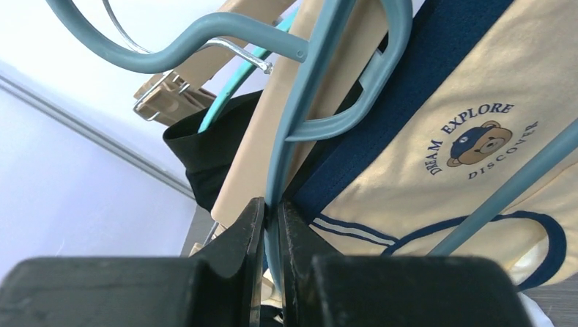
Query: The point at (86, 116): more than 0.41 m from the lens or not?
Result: yes
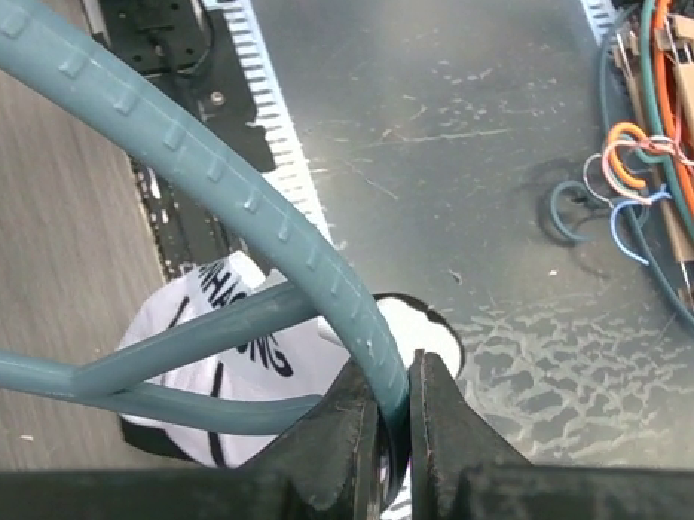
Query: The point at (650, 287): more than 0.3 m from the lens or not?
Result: yes
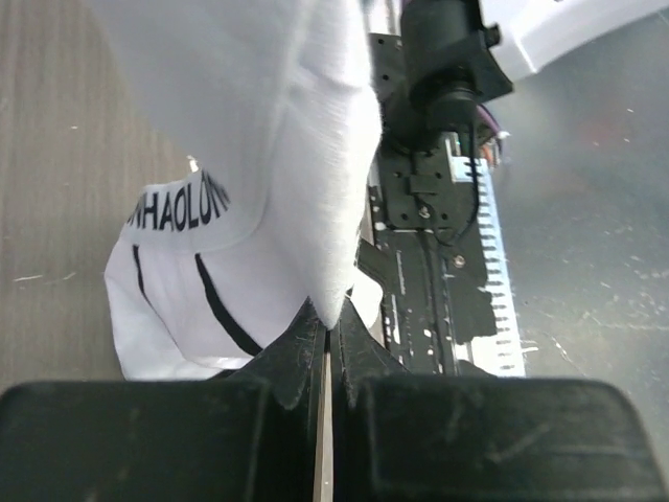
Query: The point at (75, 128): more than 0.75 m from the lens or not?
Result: no
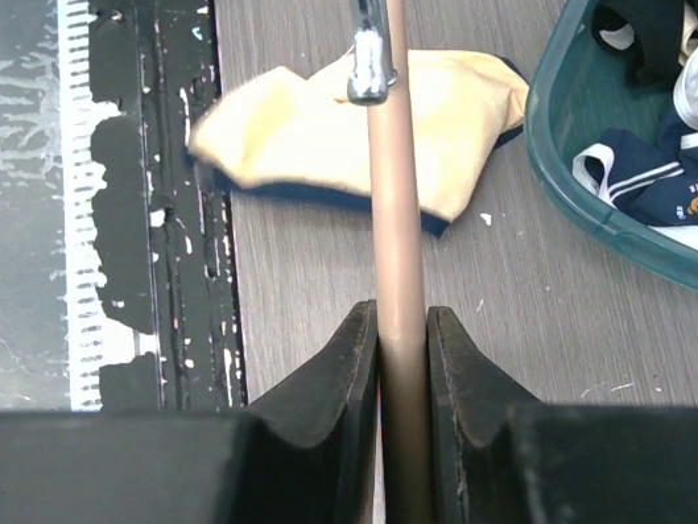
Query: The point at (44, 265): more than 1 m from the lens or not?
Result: no
